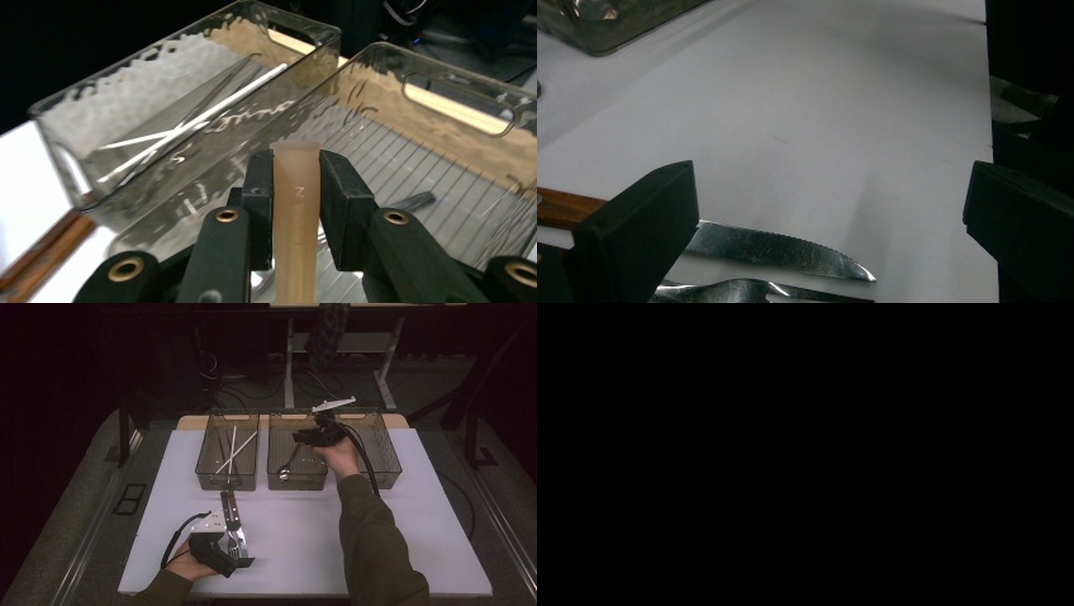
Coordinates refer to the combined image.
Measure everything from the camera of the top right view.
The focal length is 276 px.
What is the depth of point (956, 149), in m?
0.188
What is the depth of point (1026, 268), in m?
0.064
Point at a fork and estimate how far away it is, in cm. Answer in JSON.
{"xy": [746, 291], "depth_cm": 11.1}
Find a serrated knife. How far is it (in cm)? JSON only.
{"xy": [778, 249], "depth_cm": 12.3}
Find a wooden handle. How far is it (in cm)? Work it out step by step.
Pixel: (561, 209)
Opposite edges: (565, 228), (571, 193)
Size in the image = sqrt((571 - 565)^2 + (228 - 193)^2) = 36 px
True size: about 1.4 cm
Depth = focal length * true size / size in the image = 276 * 1.4 / 36 = 10.7 cm
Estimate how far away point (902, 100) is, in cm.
21.1
